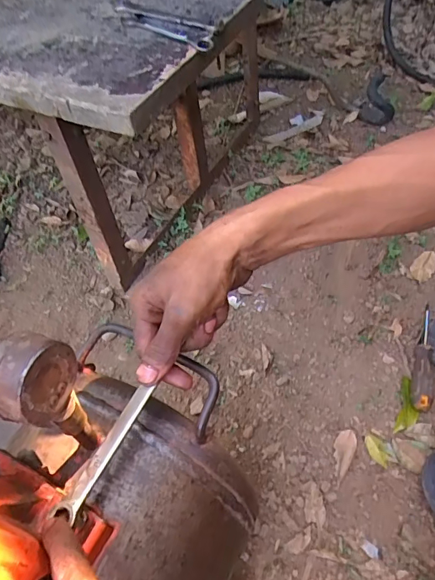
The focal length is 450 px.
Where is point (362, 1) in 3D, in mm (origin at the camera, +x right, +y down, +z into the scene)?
(423, -842, 1302)

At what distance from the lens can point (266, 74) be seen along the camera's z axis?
1.223 meters

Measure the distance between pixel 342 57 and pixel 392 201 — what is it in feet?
3.600

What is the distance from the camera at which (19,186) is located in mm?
1022

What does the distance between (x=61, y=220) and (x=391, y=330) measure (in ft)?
2.258

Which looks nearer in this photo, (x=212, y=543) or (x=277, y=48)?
(x=212, y=543)

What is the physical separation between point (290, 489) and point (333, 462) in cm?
7.1

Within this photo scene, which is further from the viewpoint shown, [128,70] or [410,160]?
[128,70]

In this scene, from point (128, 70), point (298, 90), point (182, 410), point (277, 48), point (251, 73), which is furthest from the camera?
point (277, 48)

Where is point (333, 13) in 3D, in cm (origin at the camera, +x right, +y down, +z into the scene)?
(34.2, -81.4, 131.4)

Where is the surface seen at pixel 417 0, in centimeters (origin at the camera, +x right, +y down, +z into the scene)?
(59.4, -86.1, 132.6)

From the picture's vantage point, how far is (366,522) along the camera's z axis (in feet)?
1.839

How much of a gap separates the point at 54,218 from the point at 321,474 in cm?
72.4

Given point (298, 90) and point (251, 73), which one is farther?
point (298, 90)

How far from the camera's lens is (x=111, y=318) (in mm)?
790

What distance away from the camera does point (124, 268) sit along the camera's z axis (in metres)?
0.807

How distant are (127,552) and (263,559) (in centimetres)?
30.0

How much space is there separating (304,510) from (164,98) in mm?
518

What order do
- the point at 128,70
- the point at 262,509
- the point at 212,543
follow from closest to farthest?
1. the point at 212,543
2. the point at 128,70
3. the point at 262,509

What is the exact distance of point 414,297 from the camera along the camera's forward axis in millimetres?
762

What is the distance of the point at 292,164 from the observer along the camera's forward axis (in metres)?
0.981

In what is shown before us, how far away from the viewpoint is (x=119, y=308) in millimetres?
799

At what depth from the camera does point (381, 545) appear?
544 mm
